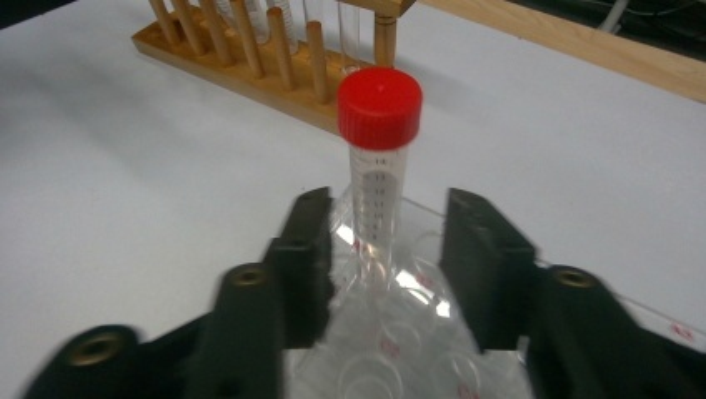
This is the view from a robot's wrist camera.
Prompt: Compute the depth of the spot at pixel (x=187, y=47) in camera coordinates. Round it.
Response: 30cm

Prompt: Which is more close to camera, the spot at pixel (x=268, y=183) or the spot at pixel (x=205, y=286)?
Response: the spot at pixel (x=205, y=286)

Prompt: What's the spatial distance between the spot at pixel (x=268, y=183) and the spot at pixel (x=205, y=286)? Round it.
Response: 7cm

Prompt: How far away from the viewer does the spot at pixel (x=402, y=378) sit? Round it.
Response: 16cm

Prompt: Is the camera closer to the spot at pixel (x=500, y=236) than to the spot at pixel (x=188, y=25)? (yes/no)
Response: yes

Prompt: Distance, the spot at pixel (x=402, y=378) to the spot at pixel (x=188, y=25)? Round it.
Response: 28cm

